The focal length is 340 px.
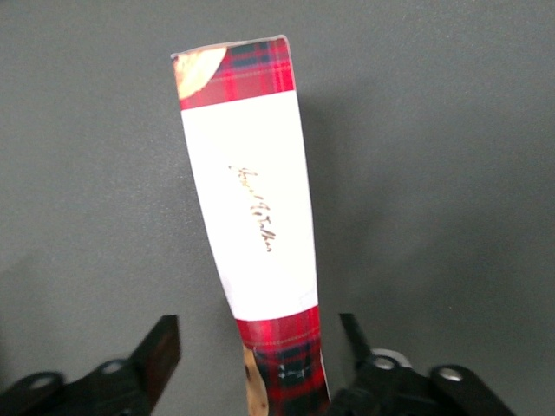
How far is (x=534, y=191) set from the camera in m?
0.184

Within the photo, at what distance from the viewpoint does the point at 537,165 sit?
183 mm

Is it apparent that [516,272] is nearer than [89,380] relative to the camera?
No

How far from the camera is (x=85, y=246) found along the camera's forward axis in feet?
0.676

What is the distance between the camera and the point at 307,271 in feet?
0.374

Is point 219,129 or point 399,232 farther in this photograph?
point 399,232

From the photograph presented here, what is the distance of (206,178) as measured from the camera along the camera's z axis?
11.0cm

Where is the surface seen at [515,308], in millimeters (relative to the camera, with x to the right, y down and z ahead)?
(134, 55, 191)

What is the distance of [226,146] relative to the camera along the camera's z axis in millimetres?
107

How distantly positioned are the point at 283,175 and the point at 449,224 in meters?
0.126

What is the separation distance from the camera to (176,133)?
197mm

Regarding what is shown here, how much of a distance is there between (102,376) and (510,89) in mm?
228

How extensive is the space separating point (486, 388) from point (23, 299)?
24.9 cm

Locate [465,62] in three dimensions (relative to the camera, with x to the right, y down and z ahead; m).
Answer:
(0.101, -0.082, 0.182)

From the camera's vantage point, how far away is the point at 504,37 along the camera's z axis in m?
0.179

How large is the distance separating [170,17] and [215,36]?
0.028 metres

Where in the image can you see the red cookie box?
(257, 225)
